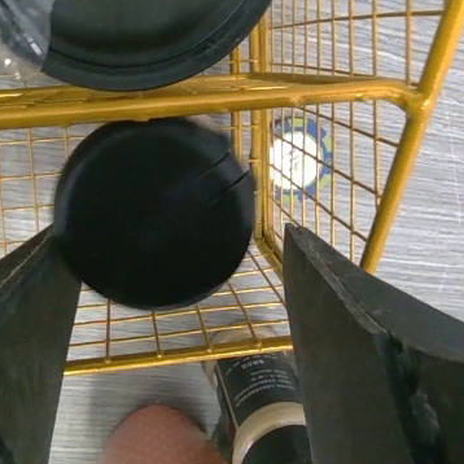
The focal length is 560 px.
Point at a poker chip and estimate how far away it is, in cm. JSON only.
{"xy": [301, 149], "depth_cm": 25.0}
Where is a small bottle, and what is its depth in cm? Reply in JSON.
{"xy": [259, 434], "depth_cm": 20.4}
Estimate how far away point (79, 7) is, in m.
0.096
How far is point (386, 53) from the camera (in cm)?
25.8
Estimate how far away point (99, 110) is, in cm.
9.7
